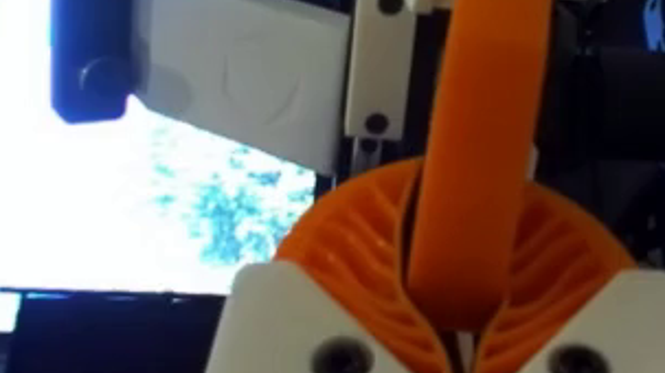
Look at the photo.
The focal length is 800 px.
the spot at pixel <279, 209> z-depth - 267cm
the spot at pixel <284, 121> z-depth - 29cm
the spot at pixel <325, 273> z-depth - 17cm
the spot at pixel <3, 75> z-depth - 275cm
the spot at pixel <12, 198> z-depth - 259cm
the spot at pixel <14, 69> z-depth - 276cm
